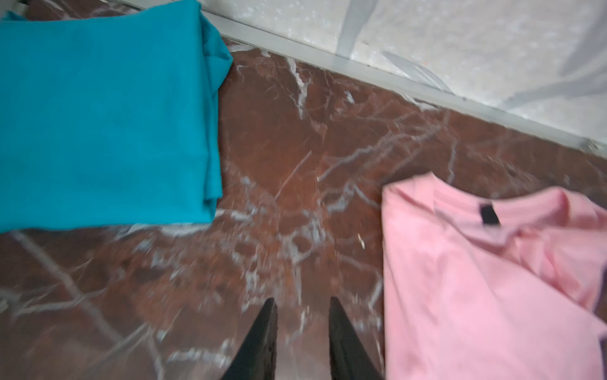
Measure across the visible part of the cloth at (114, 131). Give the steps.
Physical span ≈ 18.4 cm
Edges: (110, 17), (119, 223)
Span in the image = √((119 - 110)² + (223 - 17)²) = 206 px
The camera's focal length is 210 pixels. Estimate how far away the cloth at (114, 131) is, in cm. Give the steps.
Distance from the camera = focal length · physical span / span in the image = 210 · 18.4 / 206 = 18.8 cm
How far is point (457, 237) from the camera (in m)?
0.21
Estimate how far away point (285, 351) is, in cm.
20.0
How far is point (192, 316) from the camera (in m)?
0.20
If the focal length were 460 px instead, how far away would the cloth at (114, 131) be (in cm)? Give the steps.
Distance from the camera = focal length · physical span / span in the image = 460 · 18.4 / 206 = 41.1 cm
